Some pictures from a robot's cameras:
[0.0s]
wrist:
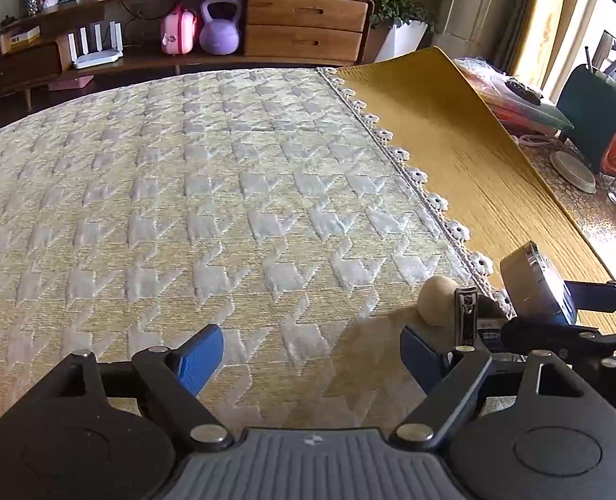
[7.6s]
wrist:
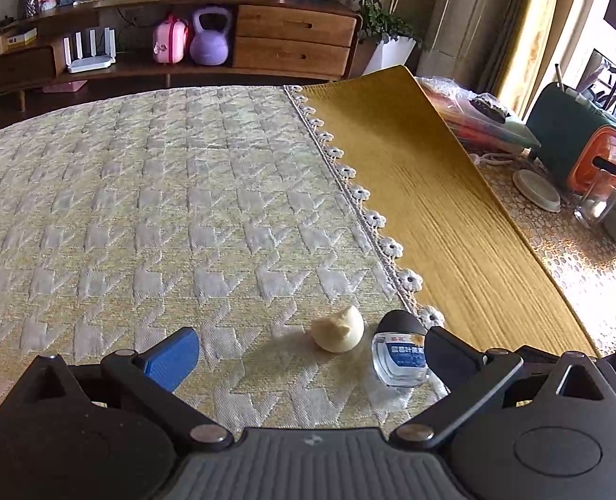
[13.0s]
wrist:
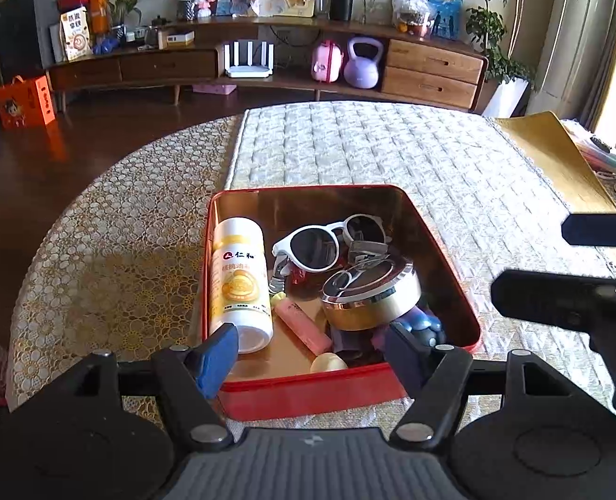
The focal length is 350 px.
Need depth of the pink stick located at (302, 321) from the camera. around 26.2 cm
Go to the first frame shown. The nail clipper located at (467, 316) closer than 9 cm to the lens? no
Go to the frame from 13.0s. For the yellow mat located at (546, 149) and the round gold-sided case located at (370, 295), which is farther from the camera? the yellow mat
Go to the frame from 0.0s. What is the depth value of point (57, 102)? around 125.7 cm
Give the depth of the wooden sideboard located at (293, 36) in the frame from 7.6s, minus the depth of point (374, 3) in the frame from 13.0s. -29.7 cm
